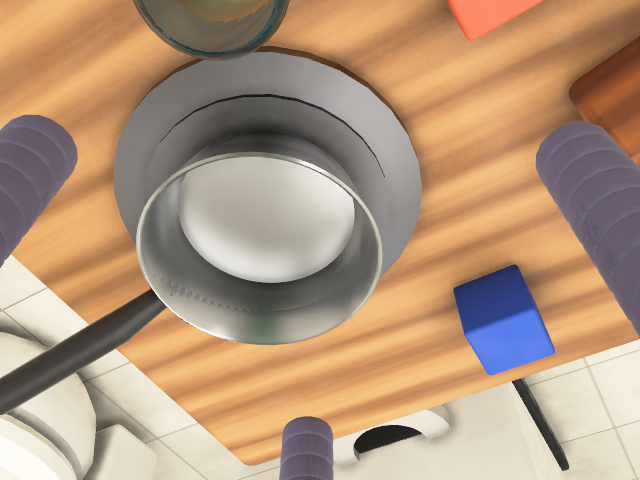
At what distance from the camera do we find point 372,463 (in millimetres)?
1401

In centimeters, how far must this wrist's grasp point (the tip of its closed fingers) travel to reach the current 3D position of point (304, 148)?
20.2

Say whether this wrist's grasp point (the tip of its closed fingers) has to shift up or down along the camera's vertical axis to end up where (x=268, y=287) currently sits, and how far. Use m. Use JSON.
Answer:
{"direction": "down", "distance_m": 0.027}

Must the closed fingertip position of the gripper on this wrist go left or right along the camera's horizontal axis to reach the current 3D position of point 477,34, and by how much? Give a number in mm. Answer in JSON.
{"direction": "right", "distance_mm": 80}

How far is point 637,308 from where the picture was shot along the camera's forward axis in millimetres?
76

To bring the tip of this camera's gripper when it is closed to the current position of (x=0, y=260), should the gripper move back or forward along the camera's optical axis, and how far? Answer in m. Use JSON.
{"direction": "back", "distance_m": 0.043}

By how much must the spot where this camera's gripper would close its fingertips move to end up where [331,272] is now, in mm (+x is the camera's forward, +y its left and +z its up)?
(262, -10, -16)

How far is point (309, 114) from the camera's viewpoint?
1.110ft

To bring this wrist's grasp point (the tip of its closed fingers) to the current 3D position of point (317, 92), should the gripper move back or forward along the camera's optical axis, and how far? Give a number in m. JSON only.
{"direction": "forward", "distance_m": 0.207}

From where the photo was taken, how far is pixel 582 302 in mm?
450

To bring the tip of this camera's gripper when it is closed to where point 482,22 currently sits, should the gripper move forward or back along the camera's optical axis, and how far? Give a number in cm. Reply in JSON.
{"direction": "forward", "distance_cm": 15.7}

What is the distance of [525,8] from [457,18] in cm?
3.2

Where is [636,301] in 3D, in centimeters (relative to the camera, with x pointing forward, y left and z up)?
(7.6, -4.1, -0.8)

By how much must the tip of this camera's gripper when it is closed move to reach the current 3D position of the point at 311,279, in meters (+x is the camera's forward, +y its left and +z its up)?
(0.271, 0.003, -0.021)

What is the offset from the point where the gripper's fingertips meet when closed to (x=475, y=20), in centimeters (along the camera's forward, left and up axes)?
(15.7, -7.8, 11.2)

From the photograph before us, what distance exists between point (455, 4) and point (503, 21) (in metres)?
0.03

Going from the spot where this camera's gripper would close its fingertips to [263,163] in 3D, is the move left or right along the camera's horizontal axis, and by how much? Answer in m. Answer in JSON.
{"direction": "left", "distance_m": 0.031}

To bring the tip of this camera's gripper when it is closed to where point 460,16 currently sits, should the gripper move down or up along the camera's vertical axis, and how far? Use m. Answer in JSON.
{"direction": "up", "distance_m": 0.114}

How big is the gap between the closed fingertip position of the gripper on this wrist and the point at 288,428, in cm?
5.3

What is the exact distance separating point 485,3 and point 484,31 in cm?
1.3
